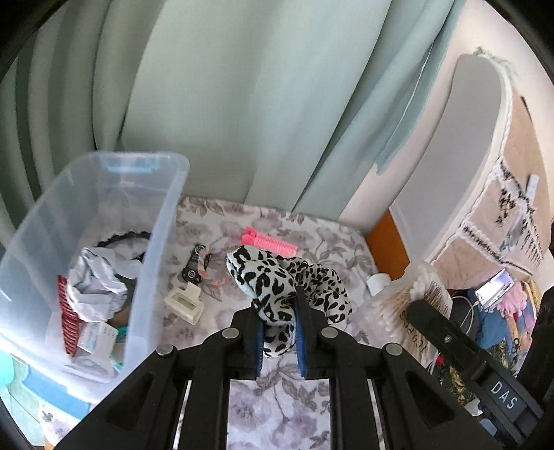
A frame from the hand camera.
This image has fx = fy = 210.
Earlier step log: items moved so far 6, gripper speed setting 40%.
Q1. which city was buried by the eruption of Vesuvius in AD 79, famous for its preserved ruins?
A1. Pompeii

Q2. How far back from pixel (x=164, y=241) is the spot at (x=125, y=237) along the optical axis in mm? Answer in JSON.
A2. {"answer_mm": 145}

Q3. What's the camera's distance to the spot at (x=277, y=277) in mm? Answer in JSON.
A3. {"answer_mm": 103}

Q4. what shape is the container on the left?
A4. It's roughly rectangular with rounded corners.

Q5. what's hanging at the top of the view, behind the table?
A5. It's a pale grey-green curtain.

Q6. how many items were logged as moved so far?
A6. 6 items

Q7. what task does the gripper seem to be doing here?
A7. It seems to be sorting small items between the table and a container.

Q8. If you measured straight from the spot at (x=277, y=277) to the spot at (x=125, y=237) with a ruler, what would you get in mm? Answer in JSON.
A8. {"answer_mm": 350}

